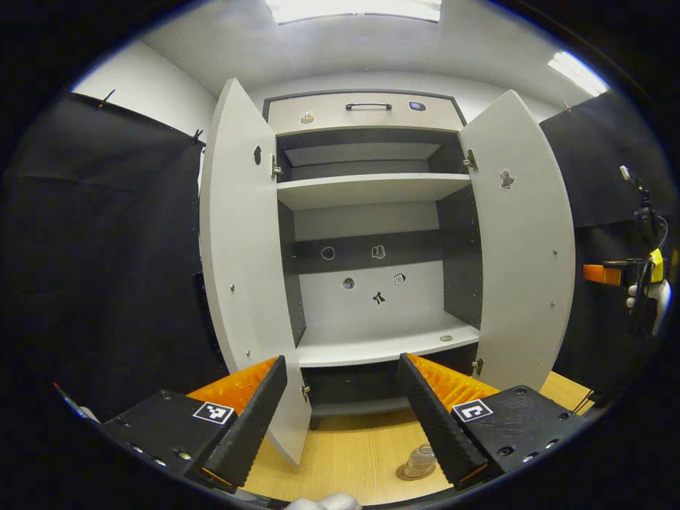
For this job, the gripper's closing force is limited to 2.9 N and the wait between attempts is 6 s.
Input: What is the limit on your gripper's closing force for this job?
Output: The gripper's closing force is limited to 2.9 N.
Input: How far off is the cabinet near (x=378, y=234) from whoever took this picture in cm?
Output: 68.5 centimetres
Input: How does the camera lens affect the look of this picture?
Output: It gives a wide fisheye view with curved edges and dark corners.
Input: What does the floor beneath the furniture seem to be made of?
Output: Light-coloured wood or wood laminate
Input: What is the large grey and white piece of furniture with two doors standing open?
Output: A cabinet
